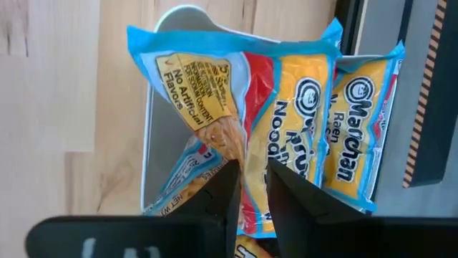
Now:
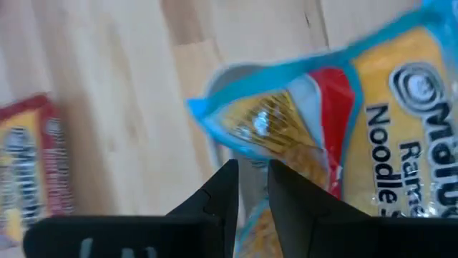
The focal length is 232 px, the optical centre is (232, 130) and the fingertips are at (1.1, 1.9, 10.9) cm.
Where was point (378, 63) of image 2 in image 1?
[294, 69]
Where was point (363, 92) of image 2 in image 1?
[279, 87]
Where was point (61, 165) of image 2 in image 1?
out of view
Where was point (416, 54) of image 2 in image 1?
[316, 73]
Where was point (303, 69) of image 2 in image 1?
[243, 46]
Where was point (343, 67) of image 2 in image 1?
[273, 61]
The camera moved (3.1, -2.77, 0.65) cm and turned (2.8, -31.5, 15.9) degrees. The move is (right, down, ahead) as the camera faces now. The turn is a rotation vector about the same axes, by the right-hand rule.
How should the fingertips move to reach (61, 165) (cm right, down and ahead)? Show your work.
Same point in image 1: out of view, so can't triangulate
Depth by eye ≈ 21.2 cm
Right of the camera ≈ -15.8 cm
Down from the camera ≈ 3.2 cm
Offset = (right, down, depth) − fingertips = (-15.8, 3.2, 21.2) − (1.1, 1.9, 10.9) = (-16.9, 1.3, 10.3) cm
Between the fingers? no
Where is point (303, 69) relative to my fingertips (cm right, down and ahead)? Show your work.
Same point in image 1: (243, 46)
Lens distortion: small
With the camera's turn undone = (243, 46) rotated by (-2.8, 31.5, -15.9) degrees = (357, 26)
Parallax in x = 357 − 303 = 54 px
Pixels from centre = 357 − 232 = 125 px
Depth = (focal length × move right − pixels from centre × move ahead) ÷ parallax = (232 × 3.1 − 125 × 0.65) ÷ 54 = (719.2 − 81.25) ÷ 54 = 637.95 ÷ 54 = 11.8 cm
Right of the camera = (x − centre x) × depth ÷ focal length = (303 − 232) × 11.8 ÷ 232 = 3.6 cm
Down from the camera = (y − centre y) × depth ÷ focal length = (69 − 130) × 11.8 ÷ 232 = -3.1 cm
Offset = (right, down, depth) − fingertips = (3.6, -3.1, 11.8) − (1.1, 1.9, 10.9) = (2.5, -5.0, 0.9) cm
Between the fingers? no
